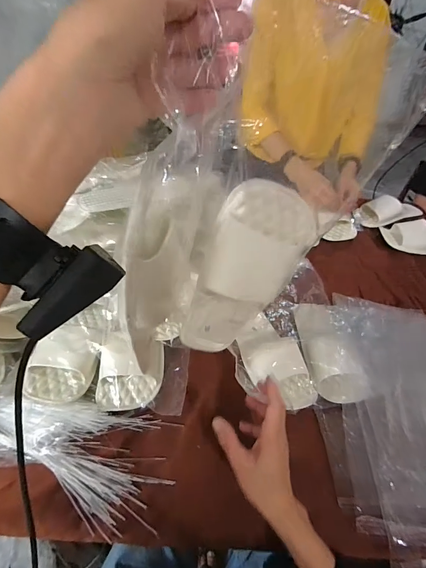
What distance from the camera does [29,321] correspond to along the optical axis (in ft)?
0.66

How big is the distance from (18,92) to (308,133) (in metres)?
1.01

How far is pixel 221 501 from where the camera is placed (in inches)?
17.01

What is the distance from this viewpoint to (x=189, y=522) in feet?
1.35

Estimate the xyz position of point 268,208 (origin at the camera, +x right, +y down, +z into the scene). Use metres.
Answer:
(0.055, -0.073, 0.326)

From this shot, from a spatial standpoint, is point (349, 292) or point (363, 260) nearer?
point (349, 292)

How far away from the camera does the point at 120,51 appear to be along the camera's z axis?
0.17m

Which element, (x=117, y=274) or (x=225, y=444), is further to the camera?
(x=225, y=444)

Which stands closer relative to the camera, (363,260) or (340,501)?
(340,501)

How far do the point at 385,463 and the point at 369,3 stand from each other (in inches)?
42.98

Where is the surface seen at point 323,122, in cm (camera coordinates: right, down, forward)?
(33.5, -47.8, 101.3)

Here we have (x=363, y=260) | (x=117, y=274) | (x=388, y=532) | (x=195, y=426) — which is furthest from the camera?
(x=363, y=260)

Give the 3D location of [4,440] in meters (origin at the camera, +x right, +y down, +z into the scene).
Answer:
(-0.289, 0.220, 0.433)

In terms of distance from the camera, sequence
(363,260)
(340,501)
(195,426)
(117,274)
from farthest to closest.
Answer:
(363,260) > (195,426) > (340,501) > (117,274)

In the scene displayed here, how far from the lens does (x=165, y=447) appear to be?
453mm

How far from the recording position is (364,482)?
397mm

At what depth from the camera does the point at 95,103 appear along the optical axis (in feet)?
0.57

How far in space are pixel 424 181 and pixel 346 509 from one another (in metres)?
1.66

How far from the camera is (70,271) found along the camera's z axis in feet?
0.66

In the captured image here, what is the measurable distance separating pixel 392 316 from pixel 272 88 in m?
0.71

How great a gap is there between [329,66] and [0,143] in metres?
1.02

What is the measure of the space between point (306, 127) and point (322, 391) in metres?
0.82

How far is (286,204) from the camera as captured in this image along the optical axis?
1.069 feet
